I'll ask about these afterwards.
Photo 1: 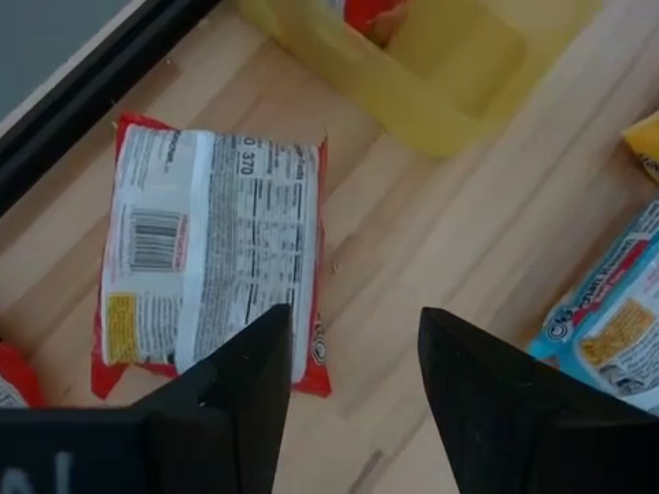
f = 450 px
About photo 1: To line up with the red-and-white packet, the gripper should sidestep left.
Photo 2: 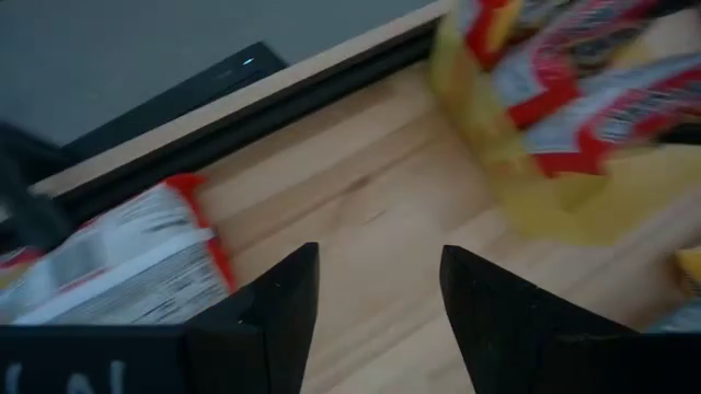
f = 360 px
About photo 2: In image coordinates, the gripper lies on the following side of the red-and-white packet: left.
